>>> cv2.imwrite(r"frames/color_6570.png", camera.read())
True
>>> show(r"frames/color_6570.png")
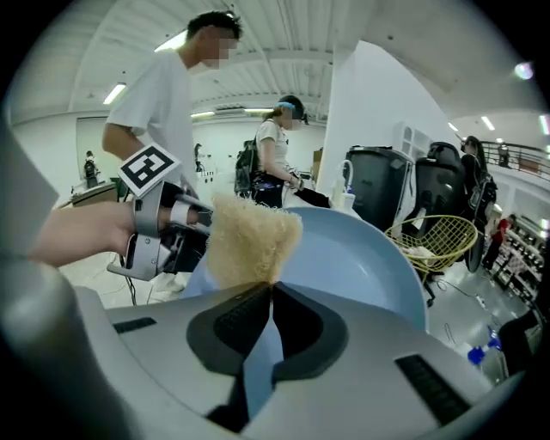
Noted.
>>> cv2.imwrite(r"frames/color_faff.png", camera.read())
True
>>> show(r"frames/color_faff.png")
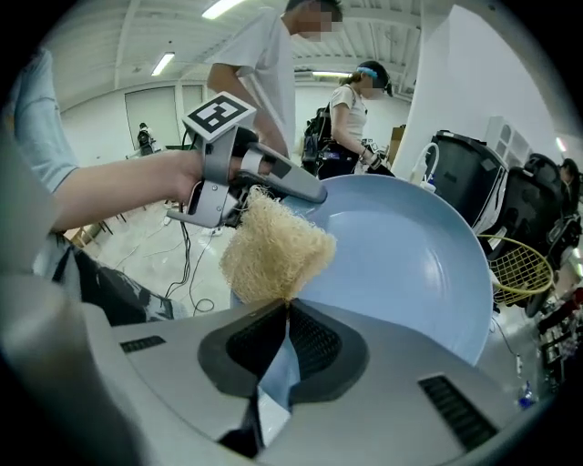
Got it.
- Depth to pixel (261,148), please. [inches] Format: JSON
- {"estimate_in": 5.1}
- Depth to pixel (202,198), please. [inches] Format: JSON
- {"estimate_in": 4.8}
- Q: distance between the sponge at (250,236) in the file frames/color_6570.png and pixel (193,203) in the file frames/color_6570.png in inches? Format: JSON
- {"estimate_in": 3.5}
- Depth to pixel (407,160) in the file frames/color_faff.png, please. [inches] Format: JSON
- {"estimate_in": 39.1}
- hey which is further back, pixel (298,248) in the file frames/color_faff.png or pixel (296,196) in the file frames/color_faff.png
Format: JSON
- {"estimate": "pixel (296,196) in the file frames/color_faff.png"}
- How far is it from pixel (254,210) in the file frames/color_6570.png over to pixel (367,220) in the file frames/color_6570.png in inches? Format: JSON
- {"estimate_in": 51.1}
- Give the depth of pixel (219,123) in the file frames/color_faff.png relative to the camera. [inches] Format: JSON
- {"estimate_in": 4.1}
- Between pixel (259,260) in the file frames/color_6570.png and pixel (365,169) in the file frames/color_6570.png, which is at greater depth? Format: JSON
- {"estimate": "pixel (365,169) in the file frames/color_6570.png"}
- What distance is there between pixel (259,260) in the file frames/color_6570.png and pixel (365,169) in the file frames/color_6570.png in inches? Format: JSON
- {"estimate_in": 53.1}
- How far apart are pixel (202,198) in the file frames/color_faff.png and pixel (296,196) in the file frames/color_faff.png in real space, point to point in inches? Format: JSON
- {"estimate_in": 4.1}
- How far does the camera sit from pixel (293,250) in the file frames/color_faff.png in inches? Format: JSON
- {"estimate_in": 3.9}
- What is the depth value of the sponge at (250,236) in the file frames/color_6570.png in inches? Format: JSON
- {"estimate_in": 4.1}
